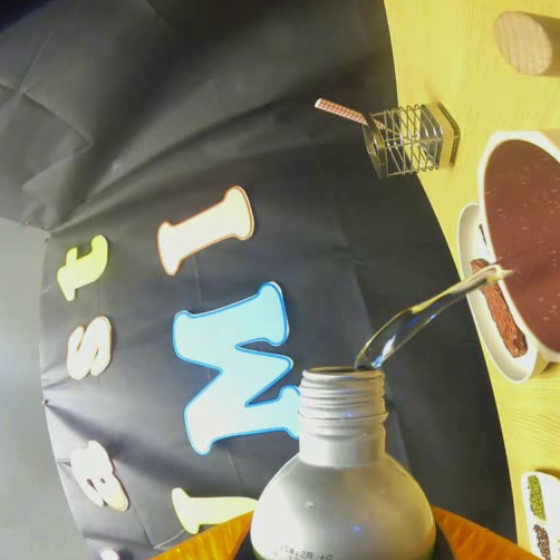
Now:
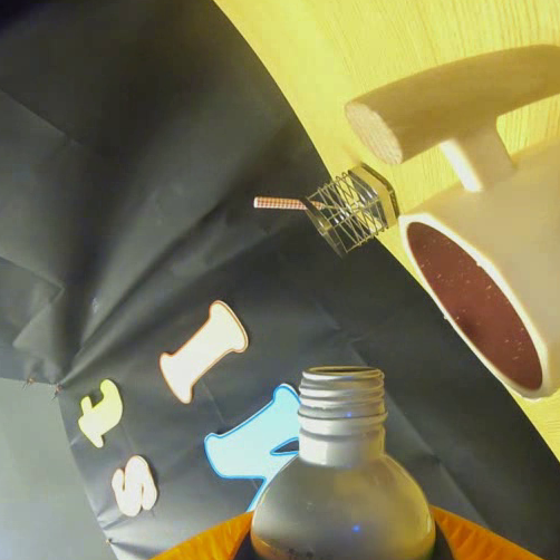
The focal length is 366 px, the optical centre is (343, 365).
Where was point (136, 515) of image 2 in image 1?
[81, 379]
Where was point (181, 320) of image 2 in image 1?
[194, 196]
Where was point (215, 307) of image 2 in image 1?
[233, 192]
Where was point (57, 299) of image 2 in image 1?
[82, 151]
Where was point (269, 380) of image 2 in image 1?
[260, 274]
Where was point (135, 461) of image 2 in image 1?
[99, 321]
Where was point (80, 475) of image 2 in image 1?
[40, 327]
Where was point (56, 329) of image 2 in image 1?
[69, 179]
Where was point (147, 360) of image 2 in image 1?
[147, 225]
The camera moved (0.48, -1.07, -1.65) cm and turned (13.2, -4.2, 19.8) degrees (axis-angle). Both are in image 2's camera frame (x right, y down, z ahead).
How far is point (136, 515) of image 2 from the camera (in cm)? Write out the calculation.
Same point in image 1: (81, 379)
Lens distortion: too large to triangulate
Estimated depth ≈ 85.1 cm
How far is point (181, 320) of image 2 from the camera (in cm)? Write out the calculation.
Same point in image 1: (194, 196)
Lens distortion: too large to triangulate
Estimated depth ≈ 87.8 cm
